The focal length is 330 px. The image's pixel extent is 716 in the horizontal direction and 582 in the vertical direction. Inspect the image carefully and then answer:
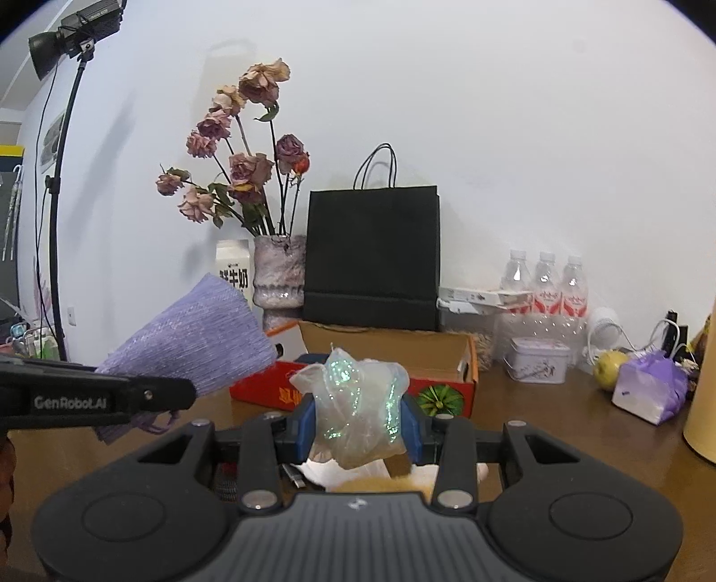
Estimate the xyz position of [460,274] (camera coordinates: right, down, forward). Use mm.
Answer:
(207, -100, 654)

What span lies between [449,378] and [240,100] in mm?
654

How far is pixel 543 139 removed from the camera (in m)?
0.537

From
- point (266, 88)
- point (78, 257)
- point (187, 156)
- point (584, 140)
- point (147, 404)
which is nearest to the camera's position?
point (147, 404)

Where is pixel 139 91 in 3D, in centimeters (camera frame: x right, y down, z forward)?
(-83.0, -87.8, 81.4)

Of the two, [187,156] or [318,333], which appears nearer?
[318,333]

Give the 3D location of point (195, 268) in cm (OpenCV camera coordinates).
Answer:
(-46.2, -15.5, 85.2)

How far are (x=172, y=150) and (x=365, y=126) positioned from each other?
62.3 centimetres

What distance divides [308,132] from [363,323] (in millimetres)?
472

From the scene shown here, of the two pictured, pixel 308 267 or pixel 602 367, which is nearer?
pixel 602 367

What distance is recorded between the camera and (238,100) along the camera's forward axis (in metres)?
0.510

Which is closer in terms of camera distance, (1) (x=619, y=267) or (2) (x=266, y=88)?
(2) (x=266, y=88)

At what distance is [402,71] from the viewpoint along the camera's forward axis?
1.934 feet

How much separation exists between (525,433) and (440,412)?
287 mm

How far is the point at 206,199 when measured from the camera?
0.562m

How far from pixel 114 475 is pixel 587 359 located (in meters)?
0.725

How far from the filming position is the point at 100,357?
1.111 m

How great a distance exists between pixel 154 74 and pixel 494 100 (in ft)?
3.776

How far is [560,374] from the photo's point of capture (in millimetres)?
502

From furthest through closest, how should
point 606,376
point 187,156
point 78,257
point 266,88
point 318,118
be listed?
point 78,257
point 187,156
point 318,118
point 606,376
point 266,88

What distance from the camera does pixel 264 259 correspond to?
0.636 metres

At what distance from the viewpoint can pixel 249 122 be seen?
28.35 inches

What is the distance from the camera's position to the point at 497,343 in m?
0.600
